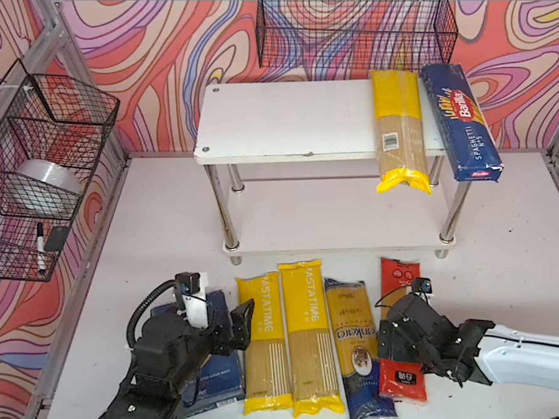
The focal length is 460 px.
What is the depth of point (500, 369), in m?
0.590
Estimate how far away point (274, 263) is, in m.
1.011
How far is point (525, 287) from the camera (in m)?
0.990
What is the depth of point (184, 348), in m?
0.633
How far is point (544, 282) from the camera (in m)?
1.003
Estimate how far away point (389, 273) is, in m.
0.976
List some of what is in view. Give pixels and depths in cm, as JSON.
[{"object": "blue Barilla spaghetti bag", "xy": [472, 162], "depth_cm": 68.8}, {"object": "blue Barilla pasta box", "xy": [220, 379], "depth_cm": 78.9}]
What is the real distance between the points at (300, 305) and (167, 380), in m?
0.369
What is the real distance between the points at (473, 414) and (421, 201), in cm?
44.4
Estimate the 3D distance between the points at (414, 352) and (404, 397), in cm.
12.0
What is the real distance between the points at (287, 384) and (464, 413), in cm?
32.5
